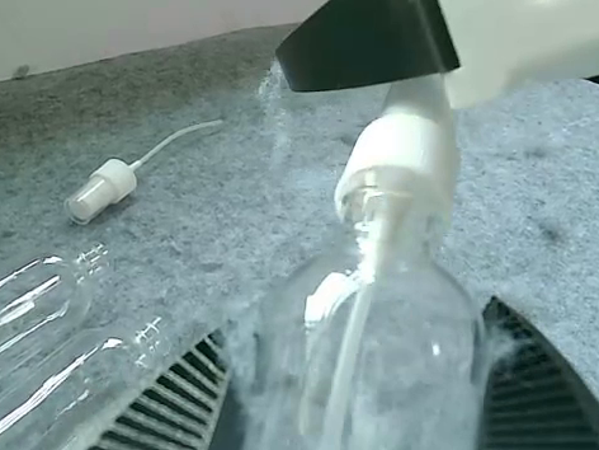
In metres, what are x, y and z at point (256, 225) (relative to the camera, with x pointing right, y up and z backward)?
(-0.025, 0.000, -0.338)

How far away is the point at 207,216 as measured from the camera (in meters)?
0.339

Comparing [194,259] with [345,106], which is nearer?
[194,259]

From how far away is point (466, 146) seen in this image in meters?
0.447

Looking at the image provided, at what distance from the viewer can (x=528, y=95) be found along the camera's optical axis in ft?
1.789

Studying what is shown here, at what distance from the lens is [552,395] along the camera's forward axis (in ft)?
0.307

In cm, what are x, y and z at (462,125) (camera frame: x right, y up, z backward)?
(13.5, 8.2, -47.9)

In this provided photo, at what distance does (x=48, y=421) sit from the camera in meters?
0.224

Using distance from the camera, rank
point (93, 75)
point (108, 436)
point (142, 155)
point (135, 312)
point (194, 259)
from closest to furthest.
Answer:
point (108, 436) < point (135, 312) < point (194, 259) < point (142, 155) < point (93, 75)

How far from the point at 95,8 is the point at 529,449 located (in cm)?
47.9

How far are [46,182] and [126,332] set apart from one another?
136 mm

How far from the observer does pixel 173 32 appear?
1.736 ft

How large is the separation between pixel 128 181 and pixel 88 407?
0.144 metres

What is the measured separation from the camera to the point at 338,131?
1.453ft

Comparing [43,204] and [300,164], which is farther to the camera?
[300,164]

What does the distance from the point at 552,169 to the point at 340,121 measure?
16.3cm

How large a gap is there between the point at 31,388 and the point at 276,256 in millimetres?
138

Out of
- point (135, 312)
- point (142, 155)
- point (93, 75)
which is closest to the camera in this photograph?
point (135, 312)

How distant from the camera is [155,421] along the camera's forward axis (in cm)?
9.0

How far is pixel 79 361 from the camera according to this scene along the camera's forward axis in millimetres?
248

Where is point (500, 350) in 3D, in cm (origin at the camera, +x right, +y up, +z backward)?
(3.6, -2.3, -10.4)

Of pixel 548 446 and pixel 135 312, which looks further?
pixel 135 312

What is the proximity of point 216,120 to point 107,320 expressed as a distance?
0.690 ft
